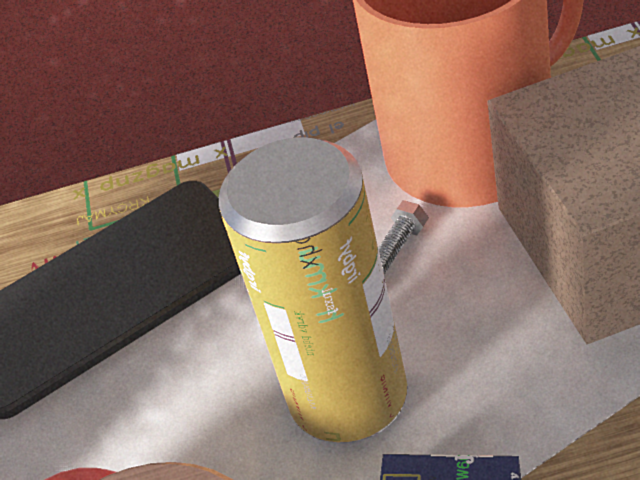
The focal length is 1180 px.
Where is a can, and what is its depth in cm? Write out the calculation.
Pixel: (317, 285)
Edge pixels: (255, 311), (382, 269)
Size in pixels = √((382 − 255)² + (311 − 269)²) = 134 px
Physical size ≈ 5.1 cm
Distance = focal length × physical size / size in pixels = 1180 × 5.1 / 134 = 44.9 cm
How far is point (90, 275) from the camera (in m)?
0.589
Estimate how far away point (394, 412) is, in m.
0.499
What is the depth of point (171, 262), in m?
0.585
